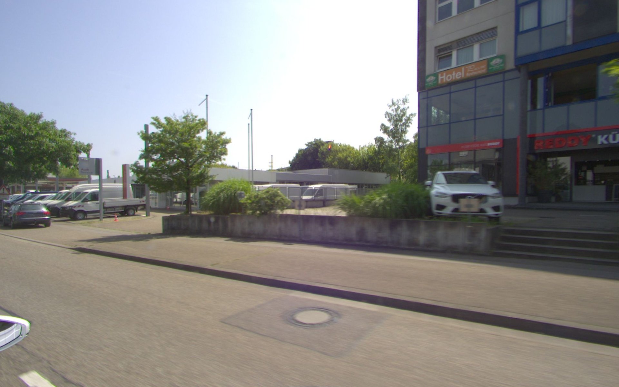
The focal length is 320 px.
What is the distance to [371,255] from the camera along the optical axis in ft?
25.7

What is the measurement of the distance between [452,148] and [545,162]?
481 cm

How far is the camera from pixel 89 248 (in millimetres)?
9837

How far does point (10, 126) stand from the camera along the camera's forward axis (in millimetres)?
21354

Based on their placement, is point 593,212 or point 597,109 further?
point 597,109

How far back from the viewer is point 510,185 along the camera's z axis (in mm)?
17795

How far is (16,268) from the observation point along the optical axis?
288 inches

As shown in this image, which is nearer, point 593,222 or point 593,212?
point 593,222

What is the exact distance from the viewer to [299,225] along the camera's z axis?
10.7 meters

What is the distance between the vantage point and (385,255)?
7.81 meters

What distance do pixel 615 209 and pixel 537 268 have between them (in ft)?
38.6

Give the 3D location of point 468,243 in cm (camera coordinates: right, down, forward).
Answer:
(394, 105, 788)

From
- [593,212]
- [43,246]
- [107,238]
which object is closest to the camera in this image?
[43,246]

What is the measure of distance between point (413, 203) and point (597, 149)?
1371cm

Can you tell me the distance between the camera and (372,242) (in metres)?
9.26

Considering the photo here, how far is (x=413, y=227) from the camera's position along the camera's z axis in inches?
339

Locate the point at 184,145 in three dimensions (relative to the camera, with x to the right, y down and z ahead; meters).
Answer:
(-5.17, -2.14, 13.02)

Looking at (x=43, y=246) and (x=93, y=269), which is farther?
(x=43, y=246)

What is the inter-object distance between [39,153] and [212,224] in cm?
2059

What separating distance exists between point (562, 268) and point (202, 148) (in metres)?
13.7

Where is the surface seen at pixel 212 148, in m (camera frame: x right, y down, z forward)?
(-4.42, -2.24, 14.44)

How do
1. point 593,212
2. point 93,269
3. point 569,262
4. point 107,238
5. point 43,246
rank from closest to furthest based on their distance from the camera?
point 569,262
point 93,269
point 43,246
point 107,238
point 593,212

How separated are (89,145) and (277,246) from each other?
24.0 meters
